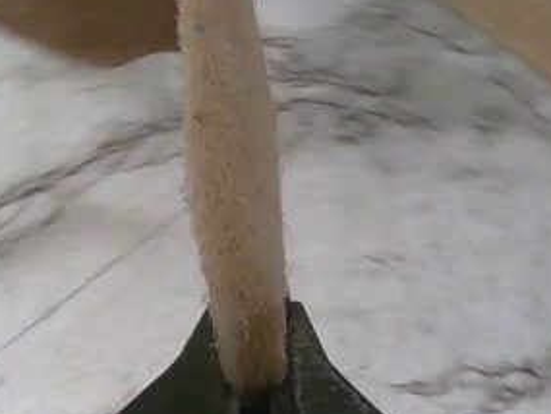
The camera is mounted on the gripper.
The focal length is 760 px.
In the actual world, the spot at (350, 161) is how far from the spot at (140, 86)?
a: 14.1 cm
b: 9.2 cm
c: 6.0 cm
b
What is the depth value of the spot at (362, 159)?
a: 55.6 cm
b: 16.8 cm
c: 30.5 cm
c
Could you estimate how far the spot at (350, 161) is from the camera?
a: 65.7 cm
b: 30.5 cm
b
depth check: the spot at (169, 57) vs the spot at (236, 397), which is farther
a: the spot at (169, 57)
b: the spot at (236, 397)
a
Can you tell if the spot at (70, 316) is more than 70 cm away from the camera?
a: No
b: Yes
a
